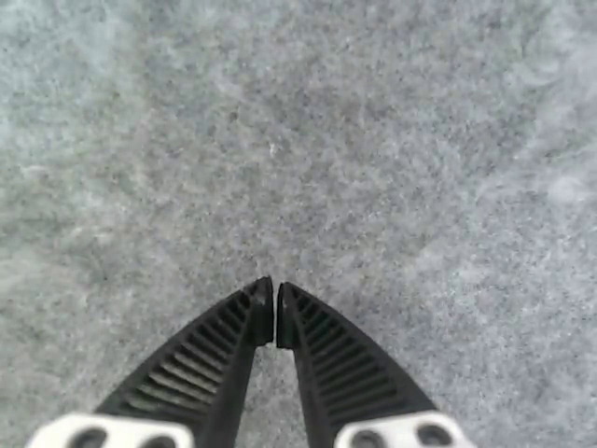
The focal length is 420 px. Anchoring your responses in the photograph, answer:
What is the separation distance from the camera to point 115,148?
29.9cm

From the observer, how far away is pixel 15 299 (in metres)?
0.294

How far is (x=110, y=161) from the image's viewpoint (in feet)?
0.981
